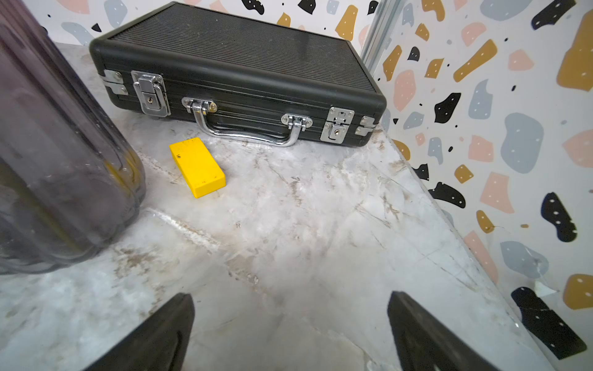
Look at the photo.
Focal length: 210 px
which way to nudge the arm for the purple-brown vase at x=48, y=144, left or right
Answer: left
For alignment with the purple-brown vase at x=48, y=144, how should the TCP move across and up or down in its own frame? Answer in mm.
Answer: left: 110; up: 61
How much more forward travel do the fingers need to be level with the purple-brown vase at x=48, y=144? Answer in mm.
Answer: 27
